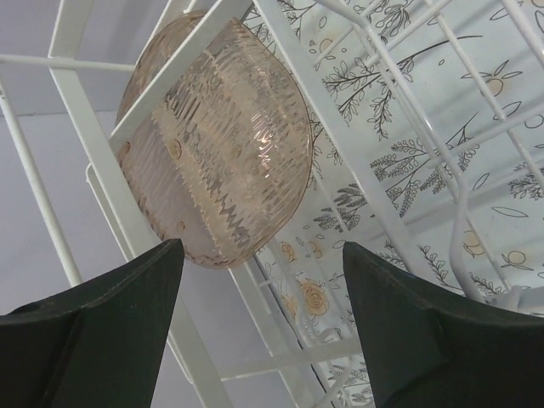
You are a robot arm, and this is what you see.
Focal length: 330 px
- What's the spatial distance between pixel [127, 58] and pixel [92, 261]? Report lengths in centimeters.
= 15.9
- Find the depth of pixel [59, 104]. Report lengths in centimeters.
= 26.6
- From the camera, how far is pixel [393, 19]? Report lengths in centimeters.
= 16.8
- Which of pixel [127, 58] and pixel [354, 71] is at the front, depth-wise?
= pixel [354, 71]
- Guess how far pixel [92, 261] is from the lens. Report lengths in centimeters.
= 24.8
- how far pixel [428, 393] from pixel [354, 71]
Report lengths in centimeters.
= 16.4
